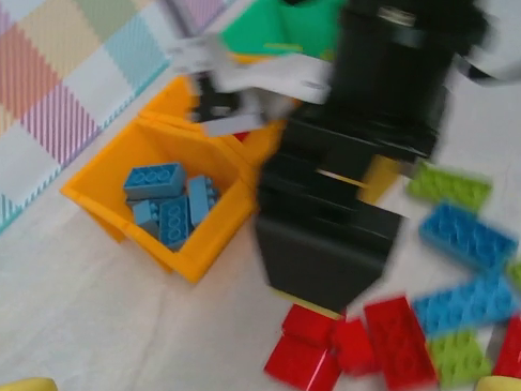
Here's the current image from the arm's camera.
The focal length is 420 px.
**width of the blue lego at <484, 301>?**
30 millimeters

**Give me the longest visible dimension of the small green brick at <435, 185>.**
62 millimeters

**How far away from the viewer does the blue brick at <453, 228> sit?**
322 millimeters

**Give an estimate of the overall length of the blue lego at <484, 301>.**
66 millimeters

